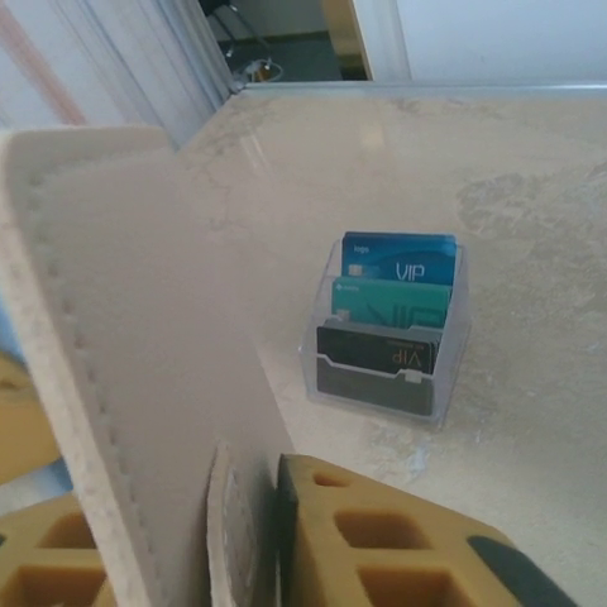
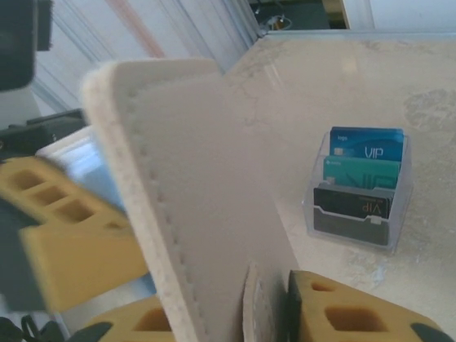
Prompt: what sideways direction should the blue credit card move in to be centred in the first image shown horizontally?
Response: left

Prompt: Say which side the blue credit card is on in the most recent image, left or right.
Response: right

